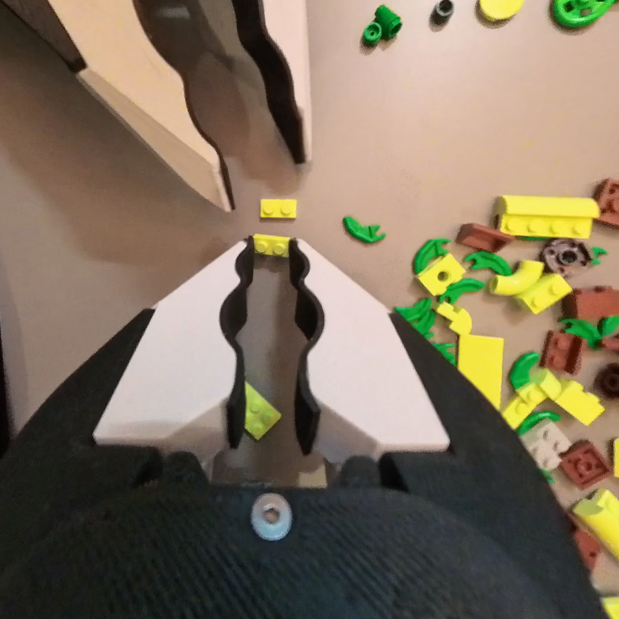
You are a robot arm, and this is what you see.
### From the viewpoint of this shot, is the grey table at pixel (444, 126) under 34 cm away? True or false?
True

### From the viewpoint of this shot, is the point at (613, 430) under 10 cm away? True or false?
False

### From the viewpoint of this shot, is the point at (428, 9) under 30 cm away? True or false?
True

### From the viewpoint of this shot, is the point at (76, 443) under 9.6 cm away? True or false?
True

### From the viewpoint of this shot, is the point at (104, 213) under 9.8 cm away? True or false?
False

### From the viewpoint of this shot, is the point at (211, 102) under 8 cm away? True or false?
False

